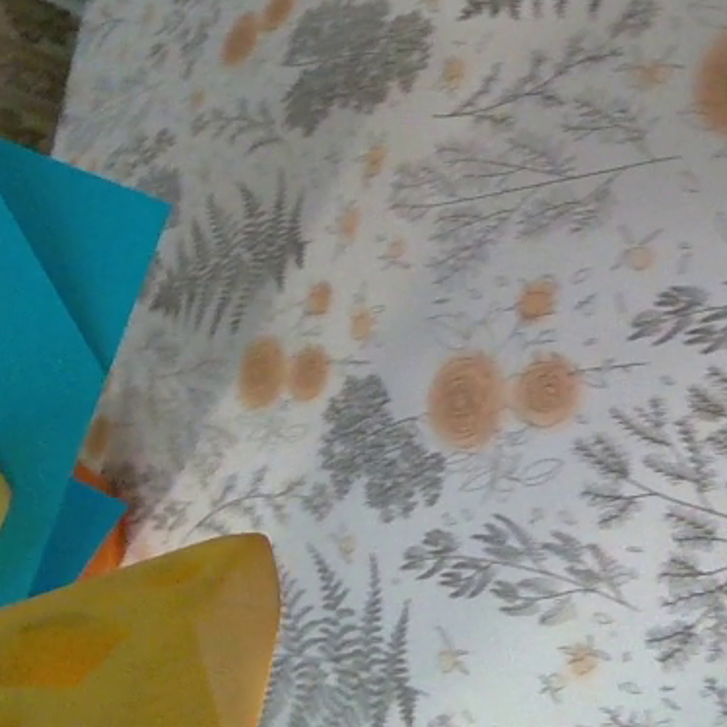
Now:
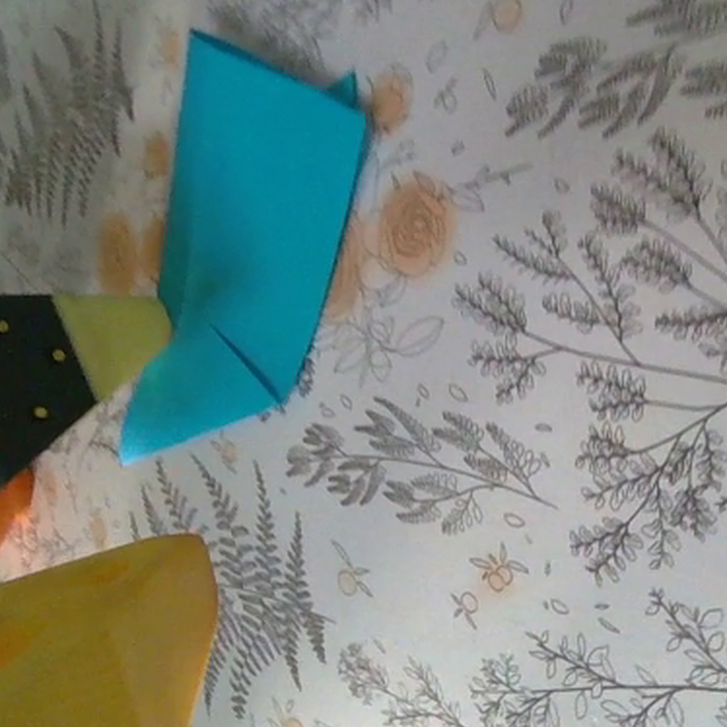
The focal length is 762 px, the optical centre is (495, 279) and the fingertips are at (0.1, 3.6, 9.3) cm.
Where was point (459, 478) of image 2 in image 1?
[560, 583]
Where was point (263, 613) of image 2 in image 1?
[357, 685]
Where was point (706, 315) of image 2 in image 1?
out of view
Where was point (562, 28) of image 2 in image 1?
[679, 277]
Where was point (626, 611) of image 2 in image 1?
[686, 693]
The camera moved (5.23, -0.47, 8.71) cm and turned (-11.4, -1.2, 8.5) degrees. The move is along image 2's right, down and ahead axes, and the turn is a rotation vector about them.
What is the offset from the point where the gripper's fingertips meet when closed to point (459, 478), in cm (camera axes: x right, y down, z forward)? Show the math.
Same point in image 1: (560, 583)
Lens distortion: small
Corrected for the turn = (560, 583) rotated by (11.4, 1.2, -8.5) degrees = (603, 406)
Shift in x = 603 - 459 = 144 px
Pixels from centre = 603 - 495 = 108 px
Depth = (focal length × move right - pixels from centre × move ahead) / shift = (762 × 5.23 - 108 × 8.71) / 144 = (3985.26 - 940.68) / 144 = 3044.58 / 144 = 21.1 cm
Right of the camera = (x - centre x) × depth / focal length = (459 - 495) × 21.1 / 762 = -1.0 cm
Down from the camera = (y - centre y) × depth / focal length = (478 - 279) × 21.1 / 762 = 5.5 cm
From the fingertips = (right, down, depth) - fingertips = (-1.0, 5.5, 21.1) - (0.1, 3.6, 9.3) = (-1.1, 1.9, 11.8) cm
Would closing now pinch that exact spot? no
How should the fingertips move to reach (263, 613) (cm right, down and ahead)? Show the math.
Same point in image 1: (357, 685)
Lens distortion: small
Corrected for the turn = (357, 685) rotated by (11.4, 1.2, -8.5) degrees = (430, 520)
Shift in x = 430 - 263 = 167 px
Pixels from centre = 430 - 495 = -65 px
Depth = (focal length × move right - pixels from centre × move ahead) / shift = (762 × 5.23 - (-65) × 8.71) / 167 = (3985.26 - (-566.15)) / 167 = 4551.41 / 167 = 27.3 cm
Right of the camera ≈ -8.4 cm
Down from the camera ≈ 12.1 cm
From the fingertips = (right, down, depth) - fingertips = (-8.4, 12.1, 27.3) - (0.1, 3.6, 9.3) = (-8.5, 8.5, 18.0) cm
Would closing now pinch that exact spot? no
